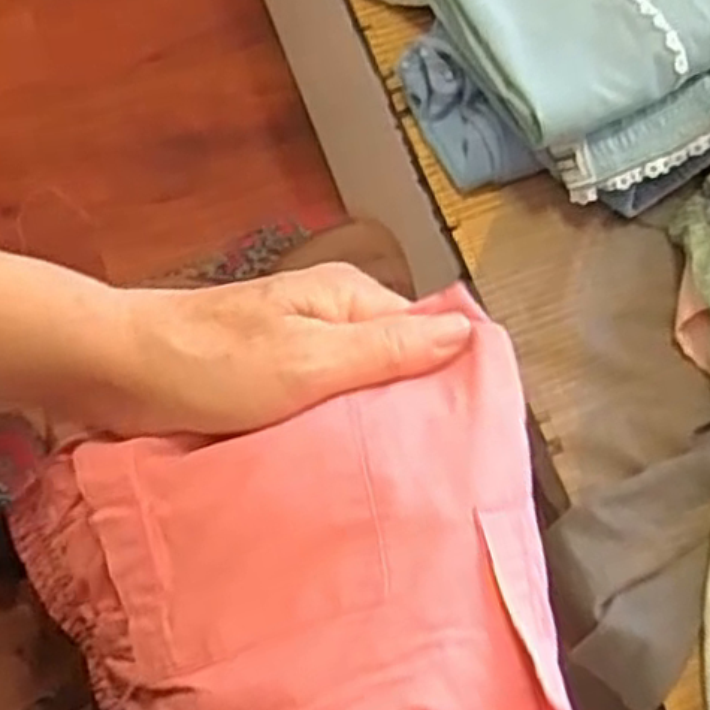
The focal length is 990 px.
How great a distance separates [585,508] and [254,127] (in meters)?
0.74

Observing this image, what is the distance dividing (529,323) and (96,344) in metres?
0.39

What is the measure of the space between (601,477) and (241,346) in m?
0.36

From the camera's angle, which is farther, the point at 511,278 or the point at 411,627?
the point at 511,278

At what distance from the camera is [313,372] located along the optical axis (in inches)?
12.36

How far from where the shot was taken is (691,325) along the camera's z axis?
63.6 centimetres

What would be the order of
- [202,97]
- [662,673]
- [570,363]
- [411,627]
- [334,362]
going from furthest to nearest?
[202,97] > [570,363] > [662,673] > [334,362] > [411,627]

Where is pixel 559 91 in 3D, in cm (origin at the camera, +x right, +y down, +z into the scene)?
(12.8, -16.5, 60.9)

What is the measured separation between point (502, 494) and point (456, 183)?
1.378ft

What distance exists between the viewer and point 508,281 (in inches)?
26.29

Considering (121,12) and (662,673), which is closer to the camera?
(662,673)

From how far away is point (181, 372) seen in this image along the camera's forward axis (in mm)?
314

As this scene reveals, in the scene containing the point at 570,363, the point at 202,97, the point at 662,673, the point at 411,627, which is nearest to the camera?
the point at 411,627

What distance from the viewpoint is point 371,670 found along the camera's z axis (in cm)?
28.2

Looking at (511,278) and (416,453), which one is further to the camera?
(511,278)

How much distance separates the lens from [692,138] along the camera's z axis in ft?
2.08

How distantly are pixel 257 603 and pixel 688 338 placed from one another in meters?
0.42

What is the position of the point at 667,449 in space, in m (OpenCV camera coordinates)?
(0.194, 0.059, 0.609)

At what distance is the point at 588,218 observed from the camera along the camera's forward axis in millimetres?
671

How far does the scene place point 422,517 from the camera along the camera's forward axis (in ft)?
0.96

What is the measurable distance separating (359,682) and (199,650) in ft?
0.20

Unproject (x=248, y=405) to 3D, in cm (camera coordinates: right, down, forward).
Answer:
(-3.4, 1.6, 31.8)

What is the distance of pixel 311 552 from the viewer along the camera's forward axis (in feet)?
0.99
